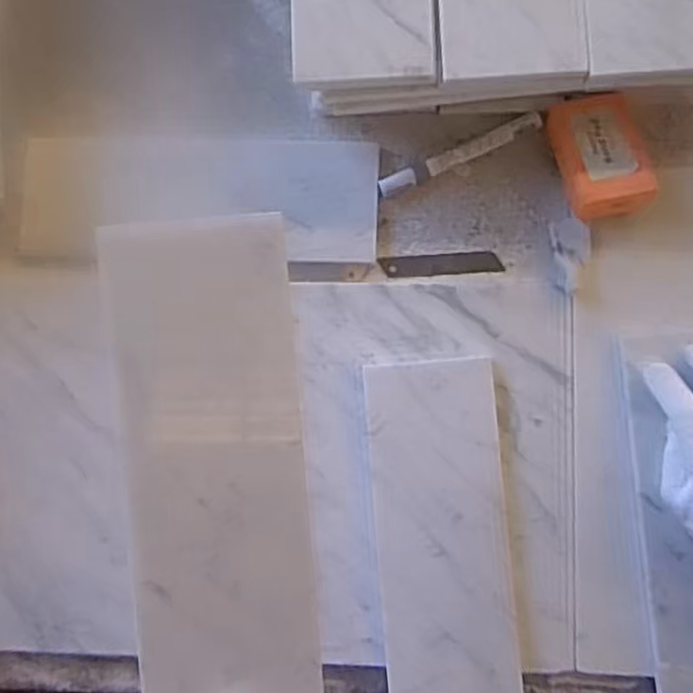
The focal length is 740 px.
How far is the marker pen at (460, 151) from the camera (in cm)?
61.3
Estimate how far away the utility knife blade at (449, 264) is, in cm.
62.3
